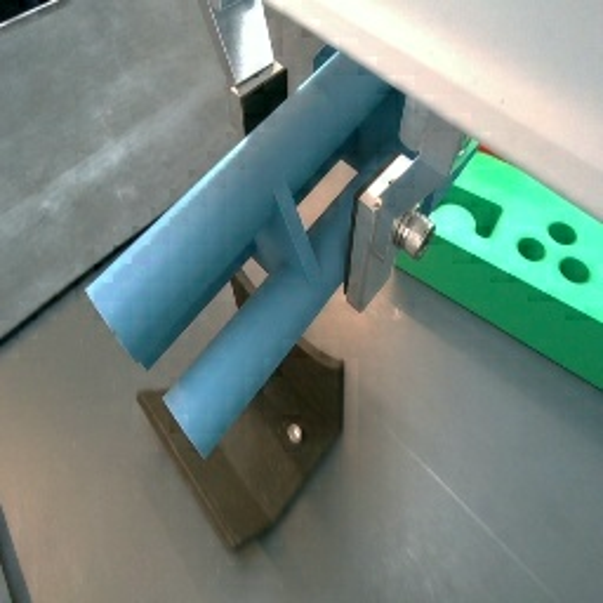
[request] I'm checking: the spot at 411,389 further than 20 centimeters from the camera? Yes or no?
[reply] yes
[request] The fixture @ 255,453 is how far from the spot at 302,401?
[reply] around 4.8 centimeters
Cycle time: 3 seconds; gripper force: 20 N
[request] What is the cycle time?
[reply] 3 seconds
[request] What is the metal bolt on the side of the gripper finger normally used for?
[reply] Fastening parts together
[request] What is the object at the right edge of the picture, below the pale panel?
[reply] A green block with holes
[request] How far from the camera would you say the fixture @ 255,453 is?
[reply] around 28.1 centimeters
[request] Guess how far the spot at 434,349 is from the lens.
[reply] around 32.0 centimeters
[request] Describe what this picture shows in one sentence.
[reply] A gripper holds a blue part made of two joined cylinders above a grey surface, with a dark angled bracket below and a green block with holes to the right.
